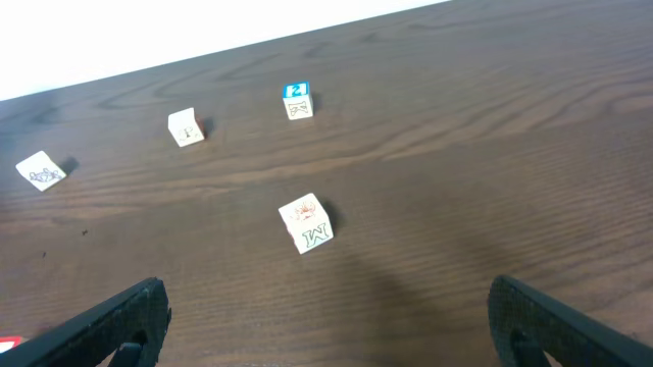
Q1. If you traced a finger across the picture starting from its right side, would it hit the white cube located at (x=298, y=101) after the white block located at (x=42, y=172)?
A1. No.

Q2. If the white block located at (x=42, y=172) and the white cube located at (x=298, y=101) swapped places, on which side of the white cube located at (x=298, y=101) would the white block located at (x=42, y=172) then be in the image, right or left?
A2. Right.

